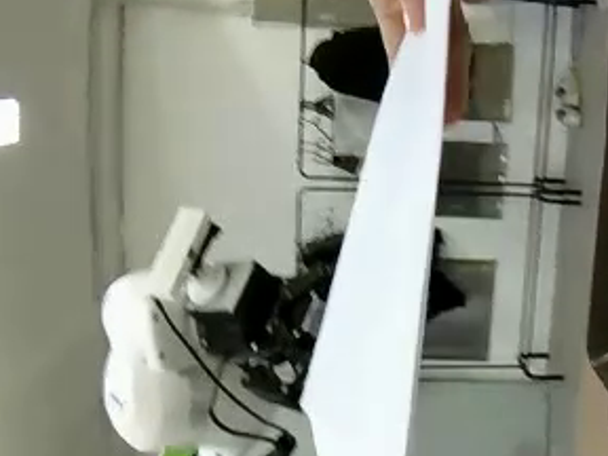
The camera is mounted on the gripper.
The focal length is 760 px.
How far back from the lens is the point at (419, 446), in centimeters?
It's roughly 510.9 cm from the lens.
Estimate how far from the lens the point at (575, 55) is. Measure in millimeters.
Depth: 4516 mm.
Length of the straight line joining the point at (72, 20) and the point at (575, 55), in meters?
~3.042 m
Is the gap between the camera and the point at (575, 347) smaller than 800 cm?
yep
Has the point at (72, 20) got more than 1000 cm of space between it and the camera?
nope
